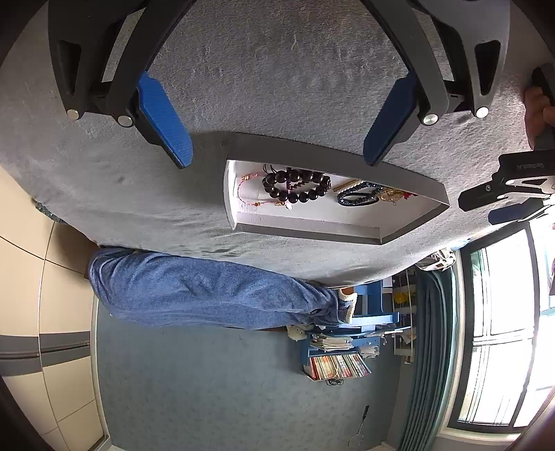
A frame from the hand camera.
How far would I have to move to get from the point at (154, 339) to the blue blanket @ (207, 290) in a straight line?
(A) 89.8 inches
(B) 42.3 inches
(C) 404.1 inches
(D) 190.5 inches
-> B
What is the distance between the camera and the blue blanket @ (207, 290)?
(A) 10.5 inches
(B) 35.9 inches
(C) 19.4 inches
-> B
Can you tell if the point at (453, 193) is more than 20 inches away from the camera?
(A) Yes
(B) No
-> B
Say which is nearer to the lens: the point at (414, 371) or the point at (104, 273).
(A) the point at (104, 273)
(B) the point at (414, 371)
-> A
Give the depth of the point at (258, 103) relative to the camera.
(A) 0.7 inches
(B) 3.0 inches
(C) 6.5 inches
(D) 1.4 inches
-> C
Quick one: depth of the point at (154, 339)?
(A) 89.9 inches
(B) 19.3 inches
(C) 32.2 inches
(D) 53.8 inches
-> D
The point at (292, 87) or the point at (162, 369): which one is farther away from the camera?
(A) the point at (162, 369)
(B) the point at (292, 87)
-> A
